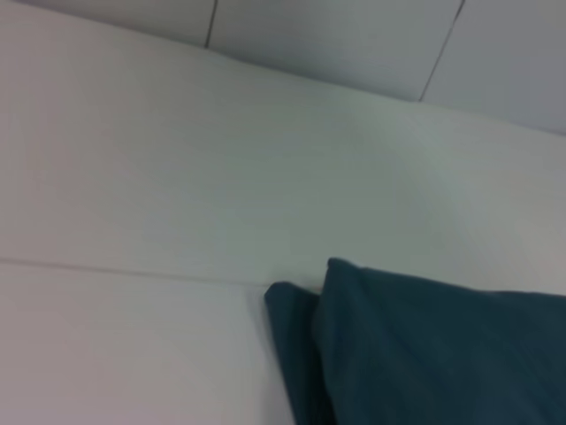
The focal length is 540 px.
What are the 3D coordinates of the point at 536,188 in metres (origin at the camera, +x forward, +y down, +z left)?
(0.739, -0.038, -0.352)

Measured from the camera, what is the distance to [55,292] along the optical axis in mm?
299

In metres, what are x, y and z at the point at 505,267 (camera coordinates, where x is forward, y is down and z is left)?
(0.494, 0.047, -0.207)

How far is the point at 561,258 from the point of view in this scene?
55.1cm

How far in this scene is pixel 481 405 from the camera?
0.318m

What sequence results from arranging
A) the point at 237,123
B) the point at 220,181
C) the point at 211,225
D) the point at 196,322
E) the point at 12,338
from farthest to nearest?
the point at 237,123 > the point at 220,181 > the point at 211,225 > the point at 196,322 > the point at 12,338

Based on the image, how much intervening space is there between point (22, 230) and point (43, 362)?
0.110 m

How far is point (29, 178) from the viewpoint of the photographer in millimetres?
390

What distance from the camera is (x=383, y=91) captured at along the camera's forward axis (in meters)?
0.970

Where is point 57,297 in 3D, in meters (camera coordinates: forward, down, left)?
(0.297, 0.044, 0.120)

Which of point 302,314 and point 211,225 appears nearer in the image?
point 302,314

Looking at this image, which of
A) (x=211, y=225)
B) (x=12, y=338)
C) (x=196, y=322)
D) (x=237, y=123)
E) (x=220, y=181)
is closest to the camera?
(x=12, y=338)

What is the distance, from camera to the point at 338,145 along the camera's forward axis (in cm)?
65.3

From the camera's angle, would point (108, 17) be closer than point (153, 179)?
No

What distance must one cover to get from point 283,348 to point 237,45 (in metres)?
0.672

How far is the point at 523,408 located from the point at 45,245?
30.6cm

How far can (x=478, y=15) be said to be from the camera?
36.74 inches

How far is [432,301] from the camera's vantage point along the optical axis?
0.403m

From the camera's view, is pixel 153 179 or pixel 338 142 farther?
pixel 338 142

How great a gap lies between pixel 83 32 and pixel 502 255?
1.973ft

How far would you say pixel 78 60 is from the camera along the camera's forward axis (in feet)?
2.089

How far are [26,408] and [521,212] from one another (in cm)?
56.9

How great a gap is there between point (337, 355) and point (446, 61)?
786 mm
